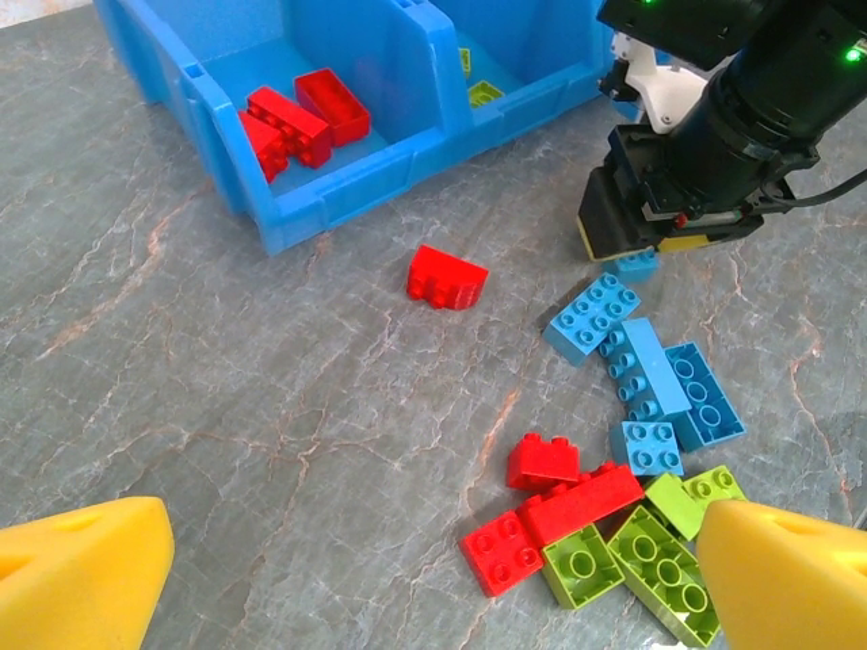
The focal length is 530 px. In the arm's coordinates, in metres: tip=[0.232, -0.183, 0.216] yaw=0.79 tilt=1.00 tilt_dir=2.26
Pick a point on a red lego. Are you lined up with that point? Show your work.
Red lego: pixel (501, 554)
Spot straight below the gripper: (376, 602)
Gap right in the picture ≈ 0.062 m
Gap up in the picture ≈ 0.020 m
Picture right, in the arm's axes = (cos(yaw), sin(yaw)) = (cos(0.79), sin(0.79)) = (0.704, 0.710)
Picture up, in the arm's axes = (-sin(yaw), cos(yaw)) = (-0.710, 0.704)
Move = gap right × picture right + gap up × picture up = 0.062 × (0.704, 0.710) + 0.020 × (-0.710, 0.704) = (0.029, 0.058) m
New position = tip + move = (0.232, -0.183) + (0.029, 0.058) = (0.261, -0.125) m
Distance to move = √(0.029² + 0.058²) = 0.065 m
Lined up (within 0.02 m)? 0.065 ≥ 0.02, so no
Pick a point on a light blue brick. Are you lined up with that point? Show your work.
Light blue brick: pixel (583, 325)
Spot straight below the gripper: (376, 602)
Gap right in the picture ≈ 0.124 m
Gap up in the picture ≈ 0.159 m
Picture right, in the arm's axes = (cos(yaw), sin(yaw)) = (cos(0.79), sin(0.79)) = (0.704, 0.710)
Picture up, in the arm's axes = (-sin(yaw), cos(yaw)) = (-0.710, 0.704)
Move = gap right × picture right + gap up × picture up = 0.124 × (0.704, 0.710) + 0.159 × (-0.710, 0.704) = (-0.026, 0.200) m
New position = tip + move = (0.232, -0.183) + (-0.026, 0.200) = (0.206, 0.017) m
Distance to move = √((-0.026)² + 0.200²) = 0.202 m
Lined up (within 0.02 m)? 0.202 ≥ 0.02, so no
